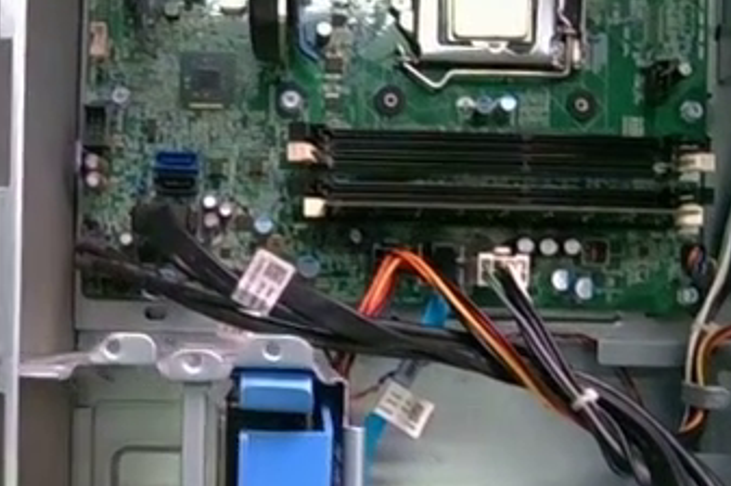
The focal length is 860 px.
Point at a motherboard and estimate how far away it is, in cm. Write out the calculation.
Position in the image: (387, 27)
Endpoints: (86, 53), (706, 57)
Size in pixels = sqrt((706 - 86)**2 + (57 - 53)**2) = 620 px
Physical size ~ 24.3 cm
Depth = focal length * physical size / size in pixels = 860 * 24.3 / 620 = 33.7 cm
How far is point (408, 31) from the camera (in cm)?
33.3
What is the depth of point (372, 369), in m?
0.296
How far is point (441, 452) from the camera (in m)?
0.353
